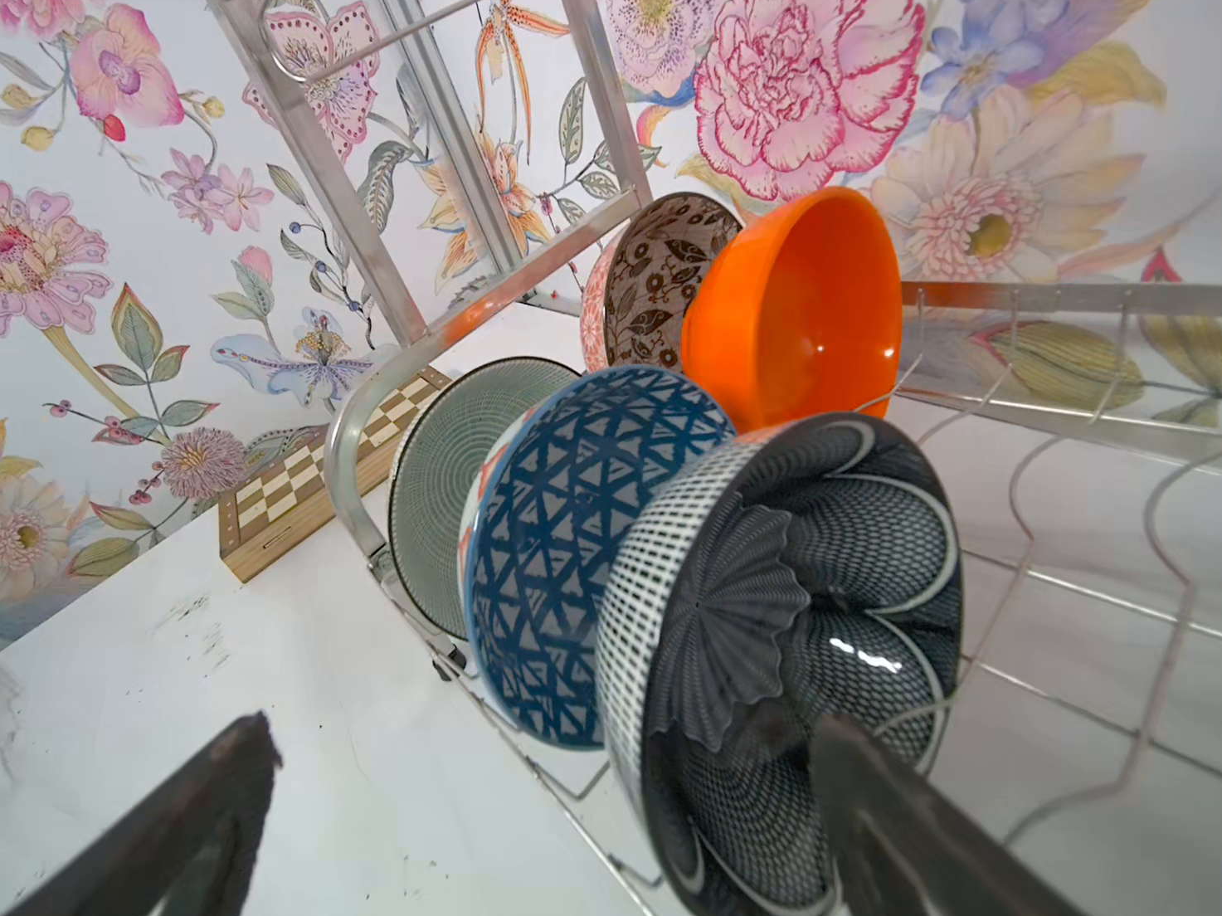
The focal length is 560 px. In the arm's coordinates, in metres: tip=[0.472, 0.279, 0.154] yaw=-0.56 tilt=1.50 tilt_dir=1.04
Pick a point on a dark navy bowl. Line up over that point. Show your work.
Dark navy bowl: pixel (795, 648)
Where the gripper would land: below the picture
Gap right in the picture ≈ 0.055 m
Gap up in the picture ≈ 0.064 m
Picture right, in the arm's axes = (cos(yaw), sin(yaw)) = (cos(-0.56), sin(-0.56)) = (0.847, -0.531)
Picture up, in the arm's axes = (-sin(yaw), cos(yaw)) = (0.531, 0.847)
Move = gap right × picture right + gap up × picture up = 0.055 × (0.847, -0.531) + 0.064 × (0.531, 0.847) = (0.081, 0.025) m
Goal = tip + move = (0.472, 0.279) + (0.081, 0.025) = (0.553, 0.304) m
Distance to move = √(0.081² + 0.025²) = 0.085 m
Already lined up (within 0.02 m)? 0.085 ≥ 0.02, so no
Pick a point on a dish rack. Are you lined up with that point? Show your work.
Dish rack: pixel (344, 448)
Where the gripper would land: below the picture
Gap right in the picture ≈ -0.096 m
Gap up in the picture ≈ 0.152 m
Picture right, in the arm's axes = (cos(yaw), sin(yaw)) = (cos(-0.56), sin(-0.56)) = (0.847, -0.531)
Picture up, in the arm's axes = (-sin(yaw), cos(yaw)) = (0.531, 0.847)
Move = gap right × picture right + gap up × picture up = -0.096 × (0.847, -0.531) + 0.152 × (0.531, 0.847) = (-0.001, 0.180) m
Goal = tip + move = (0.472, 0.279) + (-0.001, 0.180) = (0.471, 0.459) m
Distance to move = √((-0.001)² + 0.180²) = 0.180 m
Lined up (within 0.02 m)? 0.180 ≥ 0.02, so no
